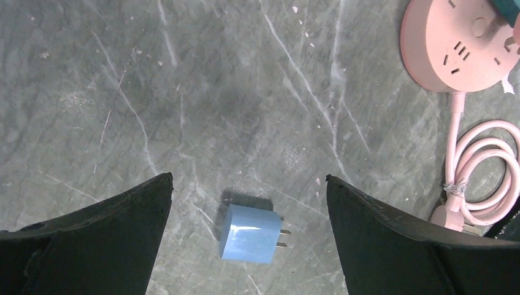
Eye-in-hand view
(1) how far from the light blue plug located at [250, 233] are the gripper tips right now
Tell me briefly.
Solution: Close to 7.8 cm.
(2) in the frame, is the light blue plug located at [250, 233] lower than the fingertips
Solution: Yes.
